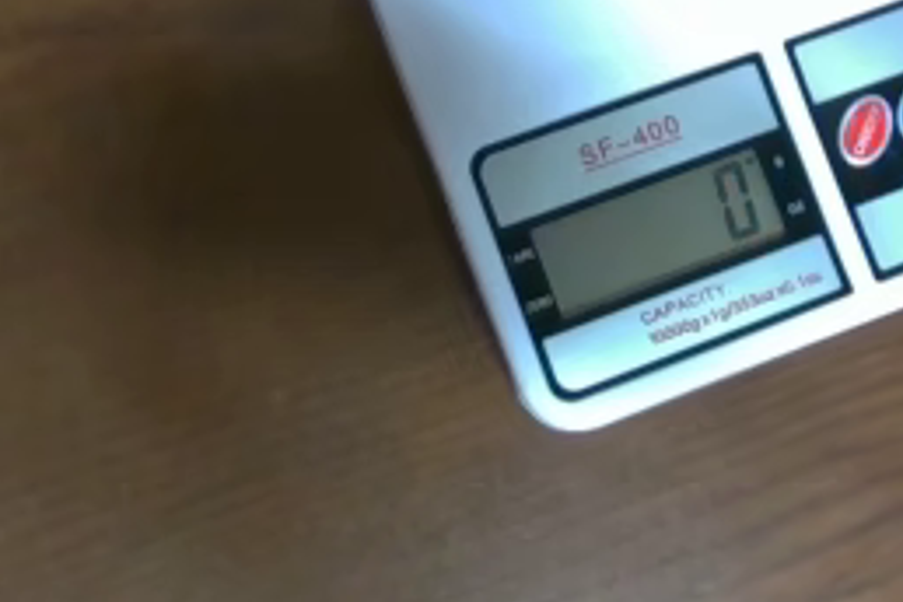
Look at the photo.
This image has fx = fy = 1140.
Would taping a card over the left half of the image leave the display mostly uncovered?
Answer:
yes
If you kept only the pixel columns with index below width / 2, would the part of the white scale near 775,106 still be visible?
Answer:
no
Which side of the image centre is crowded by the white scale near 775,106, left or right?
Answer:
right
Would a gripper starting at the left edge of the image have less or more risk of hitting the display than one at the right edge?
Answer:
less
